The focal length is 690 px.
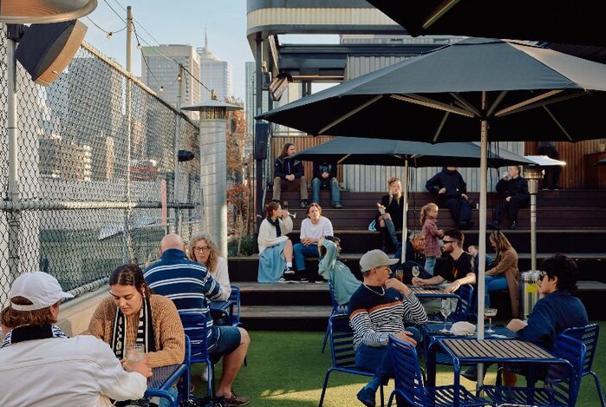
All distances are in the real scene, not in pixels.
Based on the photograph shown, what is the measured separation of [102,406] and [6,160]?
2.58m

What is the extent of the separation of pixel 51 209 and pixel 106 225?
2.17 metres

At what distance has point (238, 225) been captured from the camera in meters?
18.9

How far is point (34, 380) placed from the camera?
2869mm

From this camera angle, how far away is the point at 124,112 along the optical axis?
771 cm

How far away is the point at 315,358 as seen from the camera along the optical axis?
7989 millimetres

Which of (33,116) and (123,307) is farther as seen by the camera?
(33,116)

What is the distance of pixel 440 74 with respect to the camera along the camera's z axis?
4315mm

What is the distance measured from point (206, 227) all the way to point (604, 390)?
565cm

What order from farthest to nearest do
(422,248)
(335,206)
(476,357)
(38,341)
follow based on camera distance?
(335,206)
(422,248)
(476,357)
(38,341)

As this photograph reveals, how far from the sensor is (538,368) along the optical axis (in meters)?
5.39

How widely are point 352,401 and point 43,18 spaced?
4288 mm

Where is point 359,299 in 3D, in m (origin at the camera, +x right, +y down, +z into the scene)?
(0.43, 0.73, 5.22)

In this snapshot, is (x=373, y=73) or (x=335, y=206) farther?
(x=335, y=206)

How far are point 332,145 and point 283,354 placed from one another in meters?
2.83

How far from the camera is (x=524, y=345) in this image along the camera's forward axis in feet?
15.7

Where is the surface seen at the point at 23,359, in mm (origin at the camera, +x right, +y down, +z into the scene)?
(-1163, 650, 2877)

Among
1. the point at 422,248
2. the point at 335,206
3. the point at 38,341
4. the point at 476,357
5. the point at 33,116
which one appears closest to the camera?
the point at 38,341

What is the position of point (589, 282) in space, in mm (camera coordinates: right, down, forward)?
(4807, 1326, 11513)

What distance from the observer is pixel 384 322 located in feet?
17.2

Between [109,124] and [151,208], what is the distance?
1511 millimetres

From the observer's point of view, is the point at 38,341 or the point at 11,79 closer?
the point at 38,341

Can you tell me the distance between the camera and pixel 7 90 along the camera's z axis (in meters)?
4.72
